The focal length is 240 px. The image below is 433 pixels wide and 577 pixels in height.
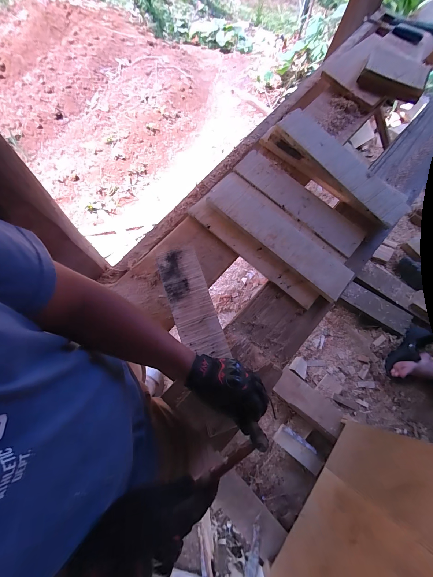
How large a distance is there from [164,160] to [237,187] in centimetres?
202.7

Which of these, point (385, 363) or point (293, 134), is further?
point (385, 363)

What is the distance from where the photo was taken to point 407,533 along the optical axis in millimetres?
540

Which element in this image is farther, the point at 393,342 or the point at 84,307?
the point at 393,342

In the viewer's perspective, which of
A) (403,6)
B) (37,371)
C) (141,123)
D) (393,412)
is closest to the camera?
(37,371)

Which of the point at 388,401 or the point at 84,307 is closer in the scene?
the point at 84,307

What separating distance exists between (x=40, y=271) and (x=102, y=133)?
8.547 feet

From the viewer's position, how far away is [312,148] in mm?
641

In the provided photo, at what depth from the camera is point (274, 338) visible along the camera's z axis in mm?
557

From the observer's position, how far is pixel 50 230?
392mm

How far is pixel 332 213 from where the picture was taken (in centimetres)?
66.2

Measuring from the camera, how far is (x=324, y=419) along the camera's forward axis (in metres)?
1.056

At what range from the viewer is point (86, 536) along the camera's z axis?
0.275 m

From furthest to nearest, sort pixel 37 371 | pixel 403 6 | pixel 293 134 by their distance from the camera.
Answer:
1. pixel 403 6
2. pixel 293 134
3. pixel 37 371

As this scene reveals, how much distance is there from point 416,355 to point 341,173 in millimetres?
1004

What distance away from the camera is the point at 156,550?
0.273 meters

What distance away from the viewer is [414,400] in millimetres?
1165

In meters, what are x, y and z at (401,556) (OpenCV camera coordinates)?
(0.396, 0.574, 0.523)

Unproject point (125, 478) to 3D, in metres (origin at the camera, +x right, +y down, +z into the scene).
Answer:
(-0.138, 0.289, 0.371)

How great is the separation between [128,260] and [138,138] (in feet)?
7.086

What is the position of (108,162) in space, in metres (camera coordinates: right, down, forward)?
(-0.948, -1.112, 2.147)

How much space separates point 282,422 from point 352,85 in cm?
128.0

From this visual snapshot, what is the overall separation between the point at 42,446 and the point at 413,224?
1.820m
